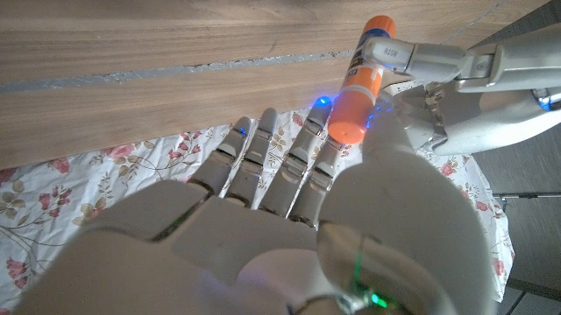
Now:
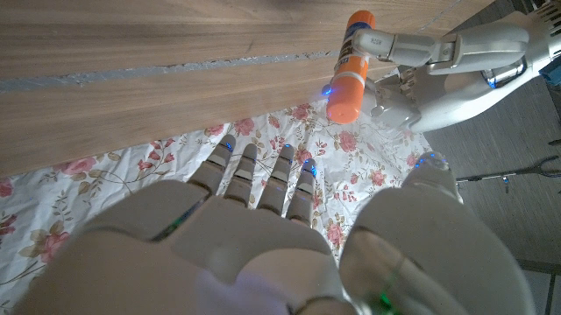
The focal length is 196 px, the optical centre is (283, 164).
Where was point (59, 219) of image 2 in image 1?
[102, 196]
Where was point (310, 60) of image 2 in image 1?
[337, 59]
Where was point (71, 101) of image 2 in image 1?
[113, 96]
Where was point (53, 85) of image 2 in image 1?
[98, 82]
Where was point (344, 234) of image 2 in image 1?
hidden
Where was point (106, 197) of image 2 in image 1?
[140, 181]
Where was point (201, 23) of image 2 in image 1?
[224, 25]
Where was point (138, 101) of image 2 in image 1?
[168, 97]
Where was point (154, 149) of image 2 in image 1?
[183, 140]
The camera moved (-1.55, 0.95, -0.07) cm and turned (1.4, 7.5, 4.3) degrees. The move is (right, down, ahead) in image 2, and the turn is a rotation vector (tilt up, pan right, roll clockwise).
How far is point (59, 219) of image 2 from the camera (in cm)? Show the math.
In image 1: (102, 196)
Lens distortion: small
With the camera's turn undone = (102, 196) rotated by (-1.4, -7.5, -4.3) degrees = (50, 223)
Parallax in x = 50 - 59 = -9 px, too small to triangulate
Depth ≈ 37.3 cm
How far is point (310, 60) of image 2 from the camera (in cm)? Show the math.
In image 1: (337, 59)
Lens distortion: small, but non-square pixels can throw off triangulation
Depth ≈ 41.1 cm
